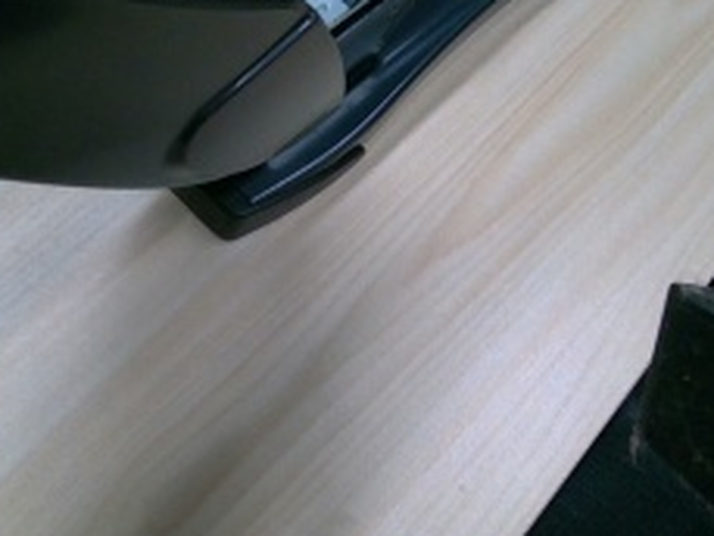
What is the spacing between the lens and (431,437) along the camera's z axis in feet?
0.603

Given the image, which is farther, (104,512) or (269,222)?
(269,222)

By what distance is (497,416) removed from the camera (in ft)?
0.626

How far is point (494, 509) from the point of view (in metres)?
0.181

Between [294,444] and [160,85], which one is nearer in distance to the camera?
[160,85]

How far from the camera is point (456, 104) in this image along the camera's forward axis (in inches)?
8.81

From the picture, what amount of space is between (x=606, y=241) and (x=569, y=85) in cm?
5.5

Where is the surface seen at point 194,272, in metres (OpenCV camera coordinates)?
(-0.045, 0.001, 0.182)

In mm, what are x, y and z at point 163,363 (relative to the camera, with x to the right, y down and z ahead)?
(-51, 25, 172)

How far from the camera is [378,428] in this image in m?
0.181

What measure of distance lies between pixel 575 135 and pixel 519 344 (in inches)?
2.96

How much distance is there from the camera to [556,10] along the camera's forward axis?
248 millimetres

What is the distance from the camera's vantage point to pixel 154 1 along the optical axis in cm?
8.0

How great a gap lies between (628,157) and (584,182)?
0.064 ft

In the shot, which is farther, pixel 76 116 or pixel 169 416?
pixel 169 416

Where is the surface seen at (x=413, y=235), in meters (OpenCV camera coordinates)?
(0.016, -0.009, 0.203)

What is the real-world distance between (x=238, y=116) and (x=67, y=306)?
3.17 inches

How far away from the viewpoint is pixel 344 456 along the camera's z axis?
0.176 m

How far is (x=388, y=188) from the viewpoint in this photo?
0.207 metres

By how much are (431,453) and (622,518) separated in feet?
0.224

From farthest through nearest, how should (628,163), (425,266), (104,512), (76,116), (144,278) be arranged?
(628,163) > (425,266) > (144,278) > (104,512) > (76,116)

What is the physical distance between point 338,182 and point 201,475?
93 millimetres

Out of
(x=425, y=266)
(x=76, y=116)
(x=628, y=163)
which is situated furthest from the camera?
(x=628, y=163)
